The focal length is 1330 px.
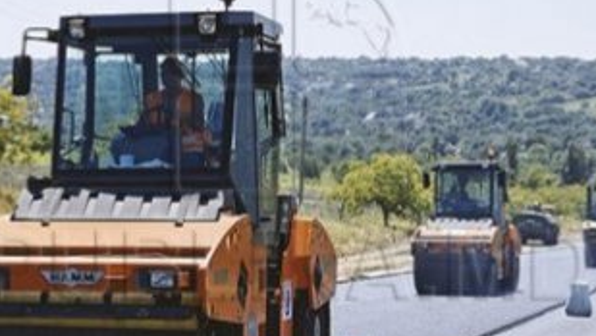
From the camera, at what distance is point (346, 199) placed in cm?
6665

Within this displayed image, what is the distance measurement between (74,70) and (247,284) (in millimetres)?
2259

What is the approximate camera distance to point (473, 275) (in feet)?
92.6

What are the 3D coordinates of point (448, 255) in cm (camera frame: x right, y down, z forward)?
(317, 185, 2810)

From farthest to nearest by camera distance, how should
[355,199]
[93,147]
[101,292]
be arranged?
[355,199], [93,147], [101,292]

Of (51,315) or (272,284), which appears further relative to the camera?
(272,284)

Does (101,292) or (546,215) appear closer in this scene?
(101,292)

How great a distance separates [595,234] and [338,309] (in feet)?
77.8

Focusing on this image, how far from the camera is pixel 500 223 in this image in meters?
29.7

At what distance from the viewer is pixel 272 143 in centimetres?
1067

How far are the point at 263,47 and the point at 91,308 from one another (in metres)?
2.86

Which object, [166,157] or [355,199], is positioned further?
[355,199]

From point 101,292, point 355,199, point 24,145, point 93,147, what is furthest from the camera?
point 355,199

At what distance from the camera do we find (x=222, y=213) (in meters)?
9.38

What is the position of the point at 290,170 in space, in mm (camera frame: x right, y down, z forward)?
(-65, 24, 11145)

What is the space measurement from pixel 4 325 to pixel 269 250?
8.28 ft

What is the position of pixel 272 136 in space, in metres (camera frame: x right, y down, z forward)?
(-0.20, -0.26, 10.68)

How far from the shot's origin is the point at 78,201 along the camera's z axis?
9.59 m

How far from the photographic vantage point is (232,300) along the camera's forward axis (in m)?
9.06

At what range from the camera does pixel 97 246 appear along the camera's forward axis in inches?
348

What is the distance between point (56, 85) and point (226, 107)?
1.40m

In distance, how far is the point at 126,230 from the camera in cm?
896

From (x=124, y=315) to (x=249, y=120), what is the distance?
2.16 meters
